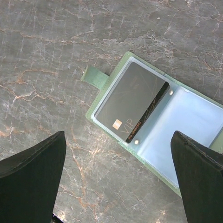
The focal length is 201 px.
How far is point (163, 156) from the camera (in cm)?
22.3
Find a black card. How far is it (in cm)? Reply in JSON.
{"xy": [133, 104], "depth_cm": 24.2}
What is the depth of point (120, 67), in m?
0.258
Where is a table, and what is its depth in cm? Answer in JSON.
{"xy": [17, 46], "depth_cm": 32.2}
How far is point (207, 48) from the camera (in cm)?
23.0
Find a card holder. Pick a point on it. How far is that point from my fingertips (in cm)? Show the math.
Where the fingertips would meet: pixel (118, 134), depth ≈ 15.0 cm
Card holder: pixel (203, 116), depth ≈ 21.0 cm
Ahead = object depth − fingertip depth = 21.0 − 15.0 = 6.0 cm
Right of the fingertips ≈ 8.9 cm
Down from the fingertips ≈ -1.2 cm
Straight-line distance = √(ahead² + right² + down²) = √(6.0² + 8.9² + (-1.2)²) = 10.8 cm
